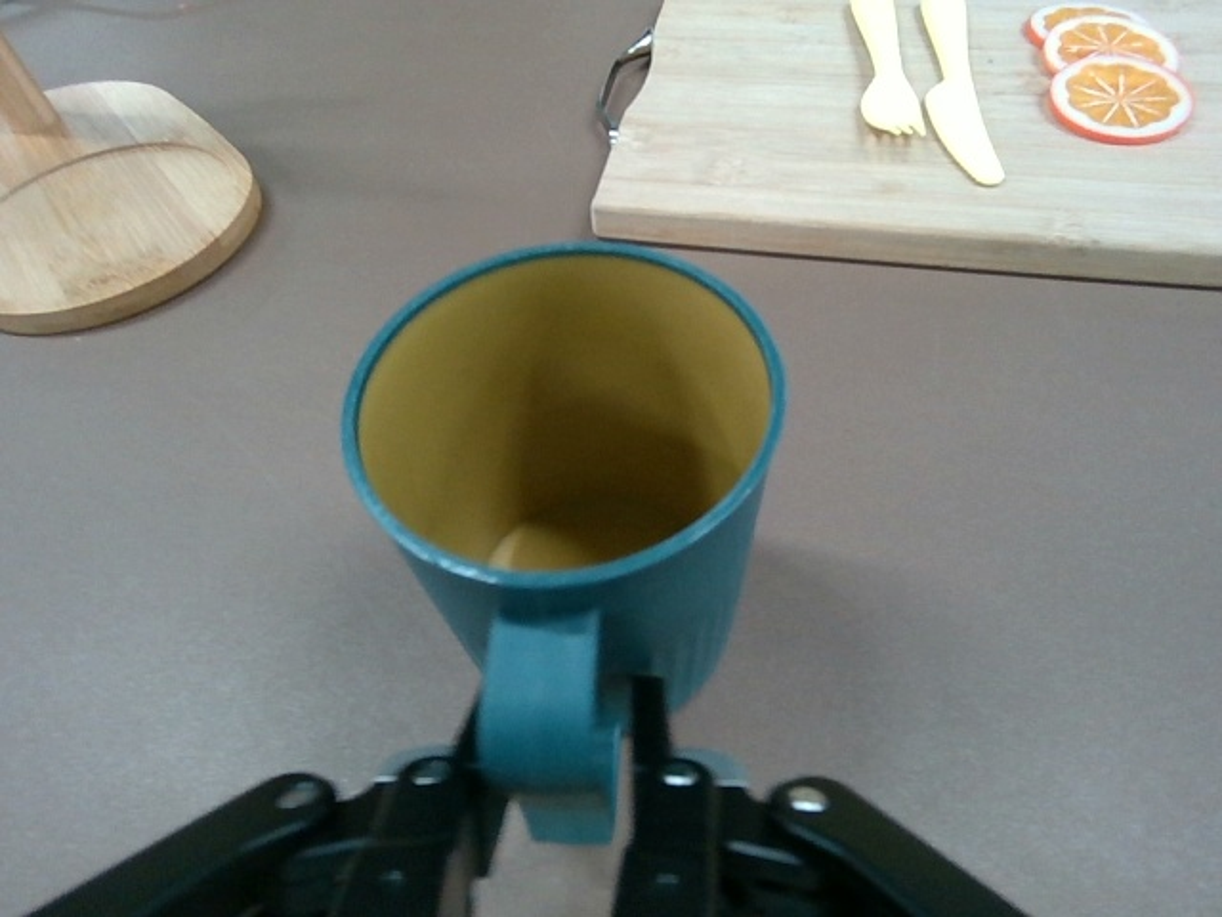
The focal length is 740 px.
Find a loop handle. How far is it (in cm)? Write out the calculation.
Pixel: (547, 725)
Endpoints: (476, 728), (619, 728)
Size in pixels = 619 − 476 = 143 px
True size ≈ 2.2 cm
Depth = focal length × true size ÷ size in pixels = 740 × 2.2 ÷ 143 = 11.4 cm
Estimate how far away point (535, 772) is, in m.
0.11
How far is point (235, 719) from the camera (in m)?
0.20
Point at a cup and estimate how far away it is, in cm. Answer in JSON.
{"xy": [573, 442], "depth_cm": 19.9}
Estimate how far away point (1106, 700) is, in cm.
19.1
